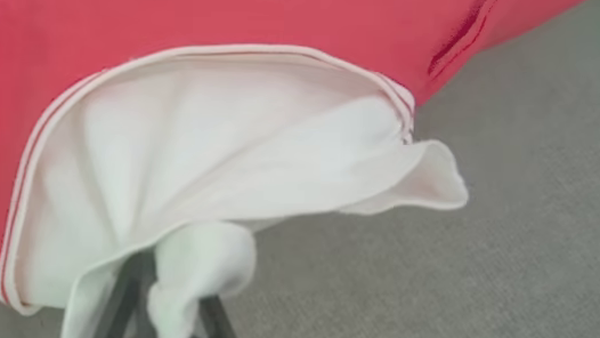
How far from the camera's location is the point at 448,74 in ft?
0.971

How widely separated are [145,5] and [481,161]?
174 millimetres

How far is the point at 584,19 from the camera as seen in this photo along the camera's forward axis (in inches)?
14.44

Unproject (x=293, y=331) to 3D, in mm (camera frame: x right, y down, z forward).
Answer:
(-2, 60, 210)

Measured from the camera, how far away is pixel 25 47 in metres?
0.228

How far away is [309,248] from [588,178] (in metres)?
0.147

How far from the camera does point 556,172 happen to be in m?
0.290

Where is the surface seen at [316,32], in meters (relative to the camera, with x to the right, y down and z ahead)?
(0.007, -0.065, 0.276)

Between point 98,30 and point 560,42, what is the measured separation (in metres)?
0.255

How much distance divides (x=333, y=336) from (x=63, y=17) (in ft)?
0.598

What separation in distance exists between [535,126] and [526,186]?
3.9 centimetres

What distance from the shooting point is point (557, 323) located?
9.78 inches

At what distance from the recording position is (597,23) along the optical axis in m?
0.369

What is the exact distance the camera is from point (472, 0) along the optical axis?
0.333 metres

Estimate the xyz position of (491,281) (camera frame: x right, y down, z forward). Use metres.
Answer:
(0.076, 0.046, 0.247)

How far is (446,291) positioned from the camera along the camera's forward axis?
238mm

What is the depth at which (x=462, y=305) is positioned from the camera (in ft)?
0.779

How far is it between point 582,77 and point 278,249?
208 millimetres
